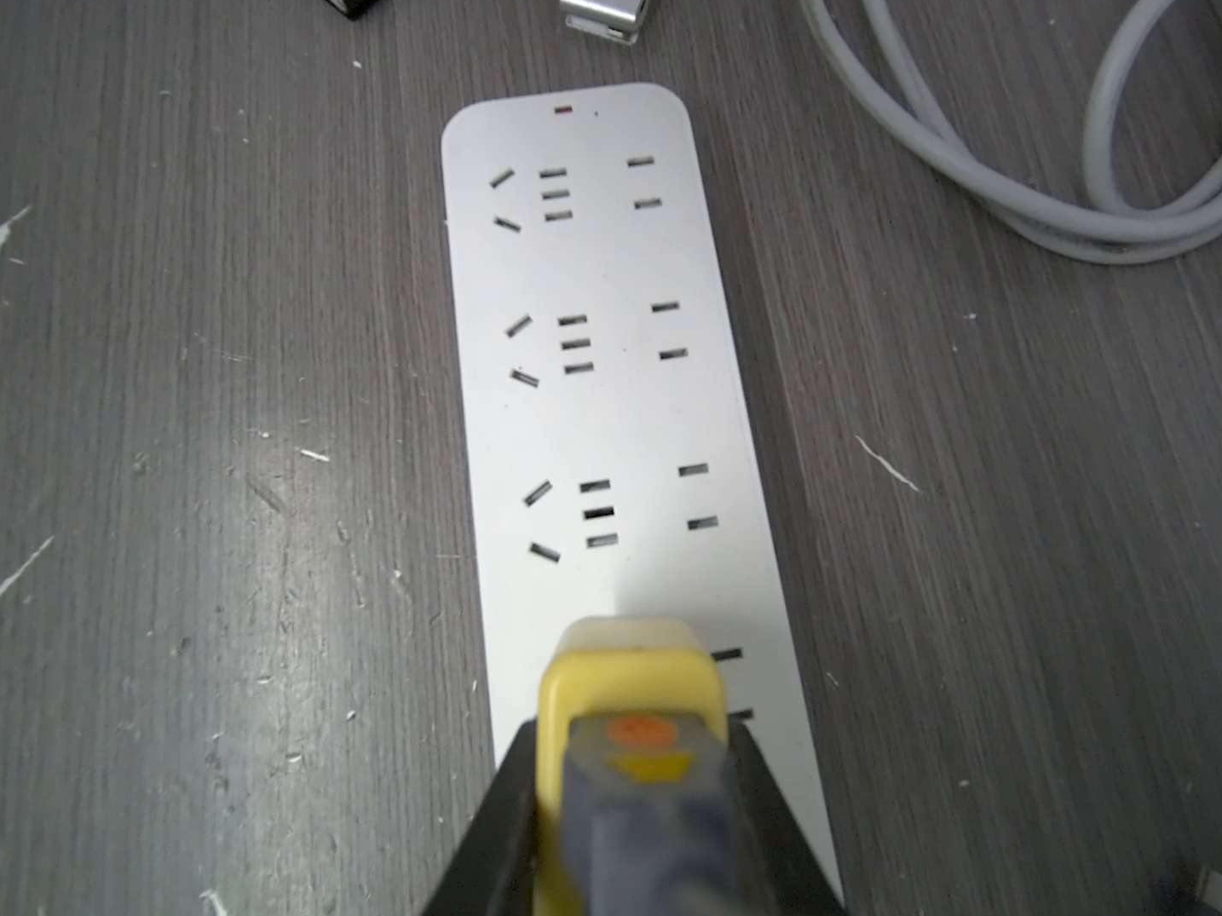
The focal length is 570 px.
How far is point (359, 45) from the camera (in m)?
0.202
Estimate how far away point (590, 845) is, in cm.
6.0
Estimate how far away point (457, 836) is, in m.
0.149
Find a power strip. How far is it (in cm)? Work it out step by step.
Location: (614, 472)
Edge pixels: (475, 532), (758, 477)
Apparent size = sqrt((758 - 475)^2 + (532 - 477)^2) = 288 px
Real size: about 7.1 cm
Depth = focal length * real size / apparent size = 570 * 7.1 / 288 = 14.1 cm
